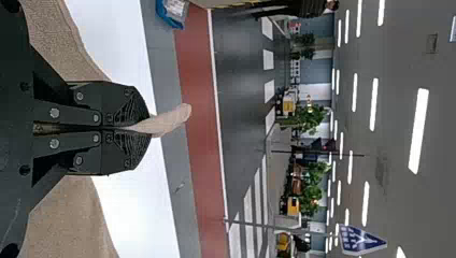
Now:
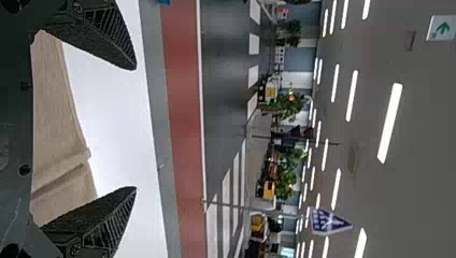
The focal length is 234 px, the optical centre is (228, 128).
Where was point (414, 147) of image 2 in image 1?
[450, 155]
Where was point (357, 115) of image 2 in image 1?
[382, 124]
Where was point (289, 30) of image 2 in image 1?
[303, 43]
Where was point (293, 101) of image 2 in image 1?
[312, 113]
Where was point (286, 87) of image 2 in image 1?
[304, 100]
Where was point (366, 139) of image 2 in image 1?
[393, 148]
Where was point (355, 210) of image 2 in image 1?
[389, 226]
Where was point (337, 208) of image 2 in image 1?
[368, 224]
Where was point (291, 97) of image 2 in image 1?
[310, 109]
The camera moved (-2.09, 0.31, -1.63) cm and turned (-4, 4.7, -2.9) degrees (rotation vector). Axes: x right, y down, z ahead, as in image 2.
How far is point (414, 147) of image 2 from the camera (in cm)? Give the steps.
Same point in image 1: (450, 155)
Lens distortion: small
Without the rotation = (450, 155) rotated by (4, -4.7, 2.9) degrees = (414, 147)
Parallax in x = 414 - 414 = 0 px, too small to triangulate
Depth by eye ≈ 288.7 cm
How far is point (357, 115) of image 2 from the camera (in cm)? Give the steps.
Same point in image 1: (382, 124)
Lens distortion: small
Without the rotation = (382, 124) rotated by (4, -4.7, 2.9) degrees = (357, 115)
Parallax in x = 357 - 357 = 0 px, too small to triangulate
Depth by eye ≈ 537.0 cm
